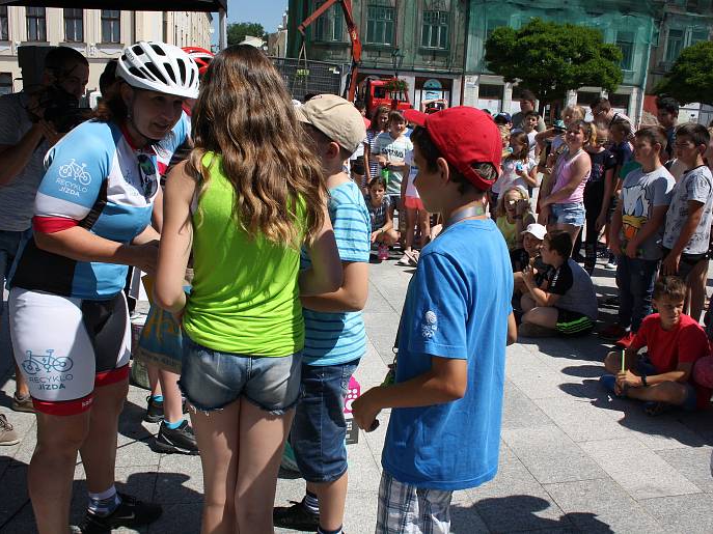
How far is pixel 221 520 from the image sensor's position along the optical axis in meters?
2.14

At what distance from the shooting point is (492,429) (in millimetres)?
2003

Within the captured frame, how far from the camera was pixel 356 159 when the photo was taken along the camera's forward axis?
9.22 metres

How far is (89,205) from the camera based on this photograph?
216 cm

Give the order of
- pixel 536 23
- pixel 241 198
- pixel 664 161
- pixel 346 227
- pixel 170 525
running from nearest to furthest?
pixel 241 198 → pixel 346 227 → pixel 170 525 → pixel 664 161 → pixel 536 23

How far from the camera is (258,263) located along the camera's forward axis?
1965 mm

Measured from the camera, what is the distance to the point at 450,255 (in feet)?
5.69

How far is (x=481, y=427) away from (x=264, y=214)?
2.82 feet

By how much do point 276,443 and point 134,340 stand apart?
7.62 ft

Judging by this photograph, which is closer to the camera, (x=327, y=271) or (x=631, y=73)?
(x=327, y=271)

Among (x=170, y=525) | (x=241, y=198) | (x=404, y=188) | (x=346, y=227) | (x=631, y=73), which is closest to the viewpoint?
(x=241, y=198)

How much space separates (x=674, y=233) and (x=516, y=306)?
4.93ft

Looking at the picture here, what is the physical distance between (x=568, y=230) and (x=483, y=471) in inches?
227

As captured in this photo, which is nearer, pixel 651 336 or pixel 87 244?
pixel 87 244

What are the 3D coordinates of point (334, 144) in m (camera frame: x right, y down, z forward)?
(-0.08, -0.43, 2.35)

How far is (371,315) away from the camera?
6178 millimetres

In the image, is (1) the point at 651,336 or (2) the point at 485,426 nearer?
(2) the point at 485,426

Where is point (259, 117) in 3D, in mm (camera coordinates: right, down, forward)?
(-278, -430, 1946)

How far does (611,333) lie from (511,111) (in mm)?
44687

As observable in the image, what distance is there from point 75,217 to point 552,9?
51121 mm

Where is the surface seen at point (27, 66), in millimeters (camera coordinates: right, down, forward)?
(-1497, -911, 3061)

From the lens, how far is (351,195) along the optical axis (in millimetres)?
2369

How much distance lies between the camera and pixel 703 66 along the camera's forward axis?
43231 millimetres
